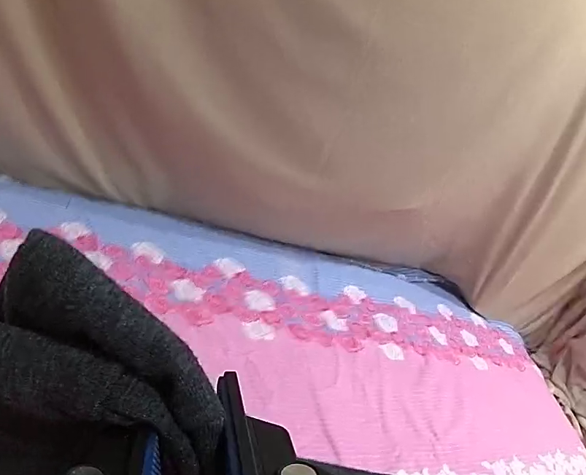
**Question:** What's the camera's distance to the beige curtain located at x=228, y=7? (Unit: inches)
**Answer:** 15.9in

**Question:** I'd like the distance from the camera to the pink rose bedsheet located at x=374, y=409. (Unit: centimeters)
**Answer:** 44.2cm

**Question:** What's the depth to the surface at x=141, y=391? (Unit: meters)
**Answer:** 0.091m

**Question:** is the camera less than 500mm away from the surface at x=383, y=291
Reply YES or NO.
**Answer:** NO

